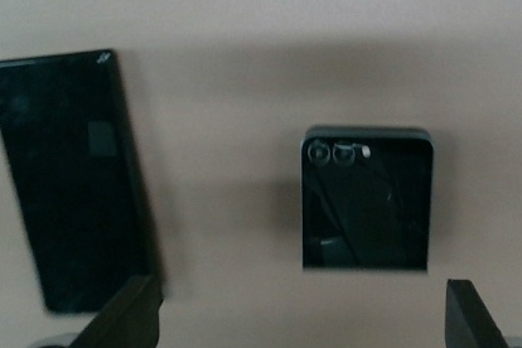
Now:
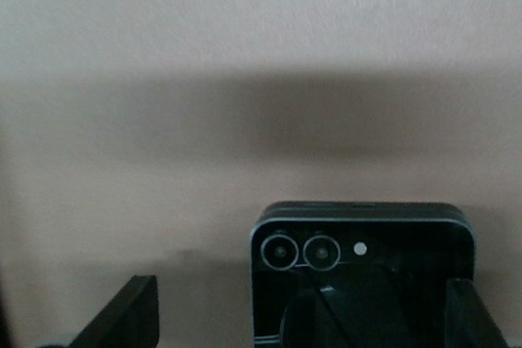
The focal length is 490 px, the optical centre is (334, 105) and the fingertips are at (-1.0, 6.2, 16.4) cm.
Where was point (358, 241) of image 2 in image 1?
[365, 148]
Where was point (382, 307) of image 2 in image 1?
[381, 185]
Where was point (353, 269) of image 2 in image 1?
[362, 165]
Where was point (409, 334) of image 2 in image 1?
[395, 204]
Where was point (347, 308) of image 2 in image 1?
[360, 185]
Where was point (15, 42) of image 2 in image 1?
[155, 25]
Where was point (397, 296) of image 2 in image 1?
[390, 179]
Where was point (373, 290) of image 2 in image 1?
[376, 175]
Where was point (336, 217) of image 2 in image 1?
[351, 134]
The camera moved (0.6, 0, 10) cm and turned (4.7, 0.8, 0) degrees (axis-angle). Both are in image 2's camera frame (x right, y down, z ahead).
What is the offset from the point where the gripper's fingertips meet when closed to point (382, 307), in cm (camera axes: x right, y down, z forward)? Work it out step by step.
In image 1: (381, 185)
Lens distortion: small
Corrected for the turn = (381, 185) rotated by (-4.7, -0.8, 0) degrees = (375, 227)
Shift in y = 227 − 307 = -80 px
Pixels from centre = 227 − 105 = 122 px
Depth = (focal length × move down − pixels from centre × move ahead) ÷ shift = (490 × 0 − 122 × 10) ÷ (-80) = (0 − 1220) ÷ (-80) = -1220 ÷ (-80) = 15.2 cm
Right of the camera = (x − centre x) × depth ÷ focal length = (382 − 334) × 15.2 ÷ 490 = 1.5 cm
Down from the camera = (y − centre y) × depth ÷ focal length = (307 − 105) × 15.2 ÷ 490 = 6.3 cm
From the fingertips = (right, down, depth) − fingertips = (1.5, 6.3, 15.2) − (-1.0, 6.2, 16.4) = (2.5, 0.1, -1.2) cm
Would the fingertips close on that exact spot? maybe
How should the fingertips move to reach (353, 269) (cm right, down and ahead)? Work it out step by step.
In image 1: (362, 165)
Lens distortion: small
Corrected for the turn = (362, 165) rotated by (-4.7, -0.8, 0) degrees = (355, 206)
Shift in y = 206 − 269 = -63 px
Pixels from centre = 206 − 105 = 101 px
Depth = (focal length × move down − pixels from centre × move ahead) ÷ shift = (490 × 0 − 101 × 10) ÷ (-63) = (0 − 1010) ÷ (-63) = -1010 ÷ (-63) = 16.0 cm
Right of the camera = (x − centre x) × depth ÷ focal length = (353 − 334) × 16.0 ÷ 490 = 0.6 cm
Down from the camera = (y − centre y) × depth ÷ focal length = (269 − 105) × 16.0 ÷ 490 = 5.4 cm
From the fingertips = (right, down, depth) − fingertips = (0.6, 5.4, 16.0) − (-1.0, 6.2, 16.4) = (1.6, -0.8, -0.4) cm
Would the fingertips close on that exact spot? yes
